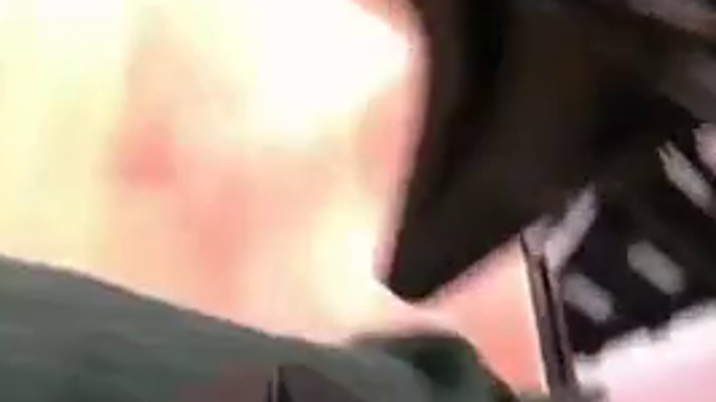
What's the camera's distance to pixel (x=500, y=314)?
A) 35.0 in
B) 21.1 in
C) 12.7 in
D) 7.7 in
C) 12.7 in

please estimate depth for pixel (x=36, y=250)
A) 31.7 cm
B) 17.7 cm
B) 17.7 cm

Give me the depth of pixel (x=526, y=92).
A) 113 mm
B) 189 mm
B) 189 mm

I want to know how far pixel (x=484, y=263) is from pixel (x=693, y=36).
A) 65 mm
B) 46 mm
A) 65 mm

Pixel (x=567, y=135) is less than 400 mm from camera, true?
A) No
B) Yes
B) Yes

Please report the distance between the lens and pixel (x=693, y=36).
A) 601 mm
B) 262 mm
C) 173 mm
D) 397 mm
C) 173 mm

